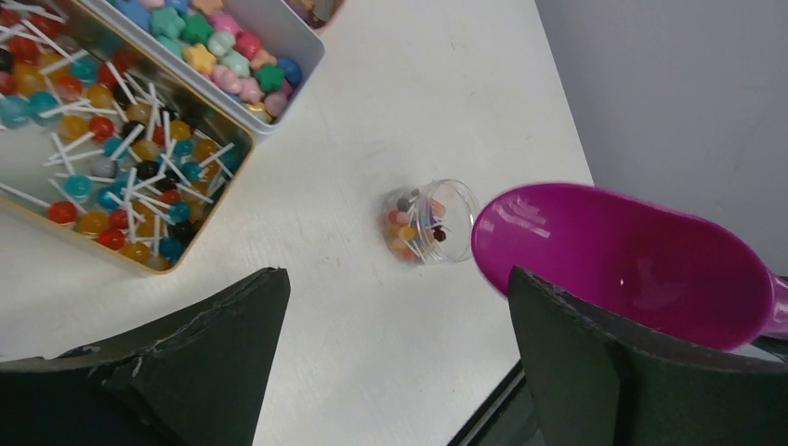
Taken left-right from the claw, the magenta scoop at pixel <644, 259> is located 10.6 cm right.
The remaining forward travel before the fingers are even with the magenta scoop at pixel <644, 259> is 1.8 cm.
